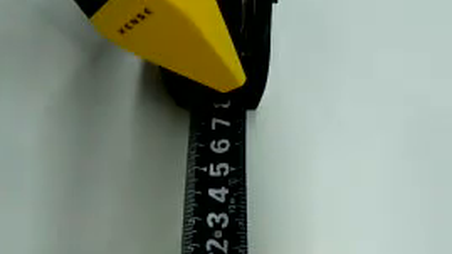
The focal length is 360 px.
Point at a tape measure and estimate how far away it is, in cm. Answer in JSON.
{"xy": [217, 211], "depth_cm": 12.0}
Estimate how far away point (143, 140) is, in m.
0.155
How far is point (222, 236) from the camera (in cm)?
11.7
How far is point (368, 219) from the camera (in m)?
0.130
